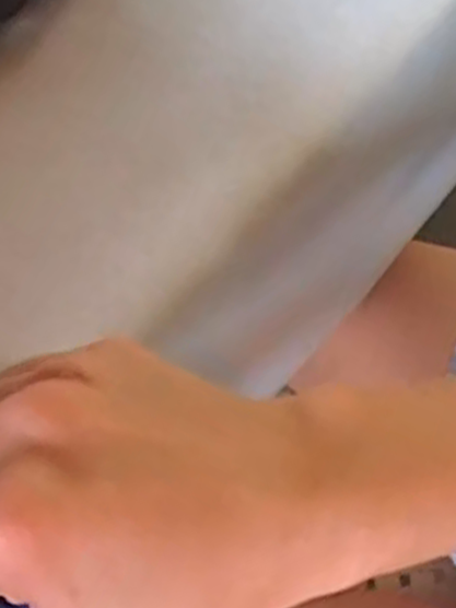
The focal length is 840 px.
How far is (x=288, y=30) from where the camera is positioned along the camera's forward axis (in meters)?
0.34

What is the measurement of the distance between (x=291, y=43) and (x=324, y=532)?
8.39 inches

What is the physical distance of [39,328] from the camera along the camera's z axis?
1.040ft

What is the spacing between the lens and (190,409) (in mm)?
214

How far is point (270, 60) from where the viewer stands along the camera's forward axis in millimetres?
340

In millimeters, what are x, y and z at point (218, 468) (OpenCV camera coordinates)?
(-2, 38, 204)

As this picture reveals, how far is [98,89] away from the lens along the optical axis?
340 millimetres

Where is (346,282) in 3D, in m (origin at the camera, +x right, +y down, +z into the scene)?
(0.057, -0.010, 0.400)

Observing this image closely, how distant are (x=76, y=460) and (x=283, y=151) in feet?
0.57

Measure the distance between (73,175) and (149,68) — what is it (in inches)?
2.13

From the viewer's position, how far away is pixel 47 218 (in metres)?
0.33

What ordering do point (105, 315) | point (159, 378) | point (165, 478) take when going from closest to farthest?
point (165, 478) → point (159, 378) → point (105, 315)

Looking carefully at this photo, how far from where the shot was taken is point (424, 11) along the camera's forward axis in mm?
351

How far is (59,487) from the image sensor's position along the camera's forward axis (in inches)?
7.29

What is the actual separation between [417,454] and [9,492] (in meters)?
0.10

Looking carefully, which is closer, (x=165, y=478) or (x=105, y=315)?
(x=165, y=478)

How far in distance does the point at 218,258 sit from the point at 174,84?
77 mm

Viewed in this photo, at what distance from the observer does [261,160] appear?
327 mm

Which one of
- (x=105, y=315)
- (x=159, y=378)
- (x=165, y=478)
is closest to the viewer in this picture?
(x=165, y=478)

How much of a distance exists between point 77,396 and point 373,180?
210 mm

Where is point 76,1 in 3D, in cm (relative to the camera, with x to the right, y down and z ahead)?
(-6.5, -12.9, 35.5)

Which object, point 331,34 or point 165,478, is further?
point 331,34

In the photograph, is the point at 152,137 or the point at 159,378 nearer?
the point at 159,378
